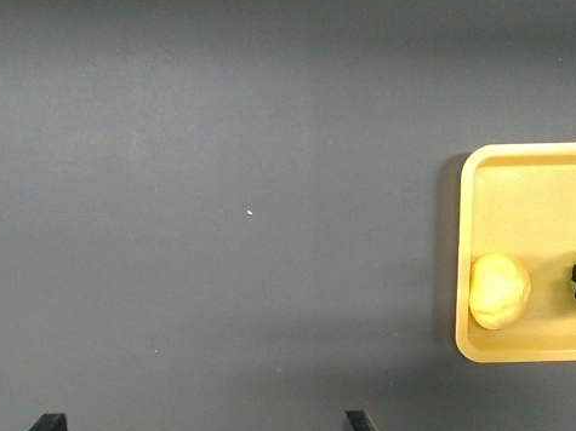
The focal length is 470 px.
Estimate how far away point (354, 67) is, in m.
0.560
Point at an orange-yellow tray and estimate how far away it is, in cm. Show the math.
Position in the image: (541, 202)
Opposite edges: (538, 144), (538, 360)
Size in the image = 360 - 144 = 216 px
True size ≈ 26.2 cm
Distance from the camera = focal length × true size / size in the image = 470 × 26.2 / 216 = 57.0 cm
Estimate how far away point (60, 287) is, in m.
0.599
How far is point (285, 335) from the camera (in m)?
0.605
